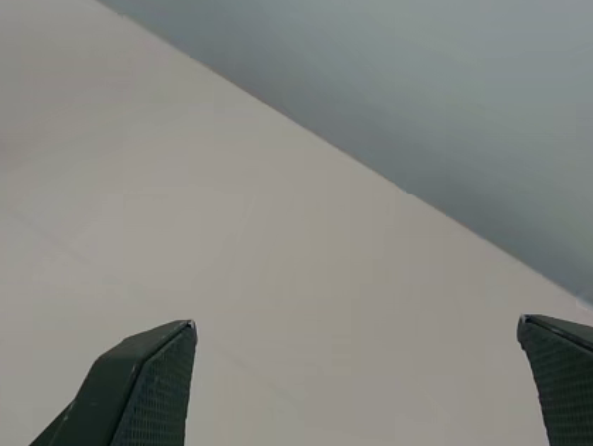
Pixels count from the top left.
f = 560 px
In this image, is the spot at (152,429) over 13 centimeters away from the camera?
No.
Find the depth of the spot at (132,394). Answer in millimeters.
Approximately 71 millimeters.
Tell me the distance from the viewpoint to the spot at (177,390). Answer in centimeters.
Approximately 9.3 centimeters.
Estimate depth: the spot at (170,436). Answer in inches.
Approximately 3.4 inches.
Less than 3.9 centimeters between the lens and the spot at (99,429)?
No.
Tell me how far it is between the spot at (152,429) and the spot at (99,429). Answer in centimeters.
Approximately 1.3 centimeters.
